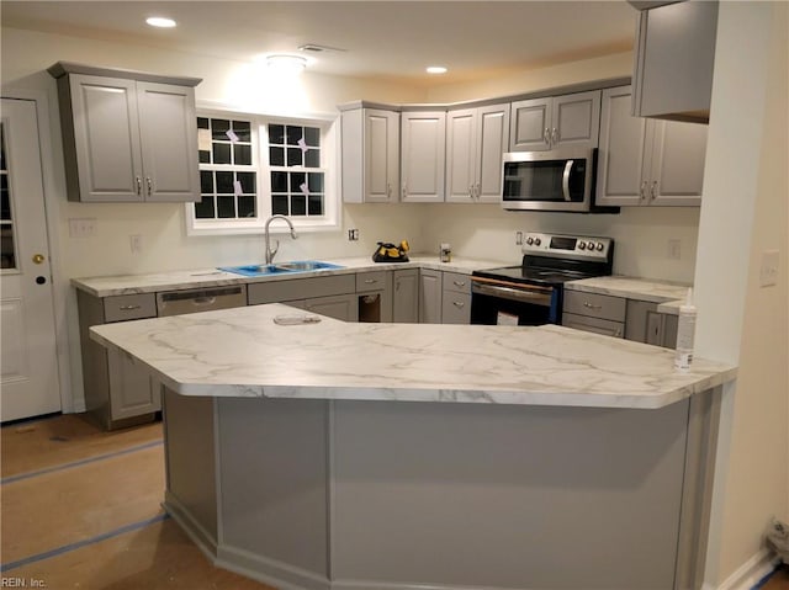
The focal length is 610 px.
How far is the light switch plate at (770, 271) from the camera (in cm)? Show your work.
Endpoints: (771, 250), (767, 287)
Real size ~ 12.2 cm
Size in the image = sqrt((771 - 767)**2 + (287 - 250)**2) = 37 px
Depth = focal length * real size / size in the image = 610 * 12.2 / 37 = 201.1 cm
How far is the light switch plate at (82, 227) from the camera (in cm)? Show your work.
Endpoints: (69, 227), (97, 227)
Real size ~ 18.1 cm
Size in the image = 97 - 69 = 28 px
Depth = focal length * real size / size in the image = 610 * 18.1 / 28 = 394.3 cm
